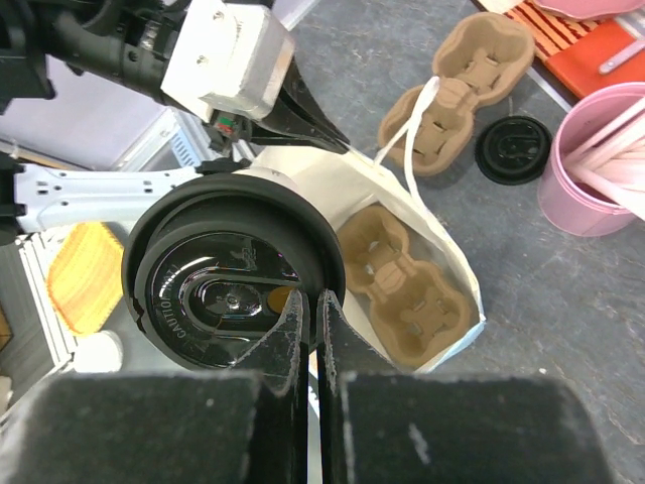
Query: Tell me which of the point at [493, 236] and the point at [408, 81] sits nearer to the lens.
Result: point at [493, 236]
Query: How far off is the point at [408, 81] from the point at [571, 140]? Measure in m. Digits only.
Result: 0.256
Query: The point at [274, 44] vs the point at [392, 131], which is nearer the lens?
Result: point at [274, 44]
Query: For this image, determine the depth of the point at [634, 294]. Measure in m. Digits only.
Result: 0.429
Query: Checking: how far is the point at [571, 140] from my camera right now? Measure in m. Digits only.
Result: 0.390
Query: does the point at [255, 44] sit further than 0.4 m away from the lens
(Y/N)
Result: N
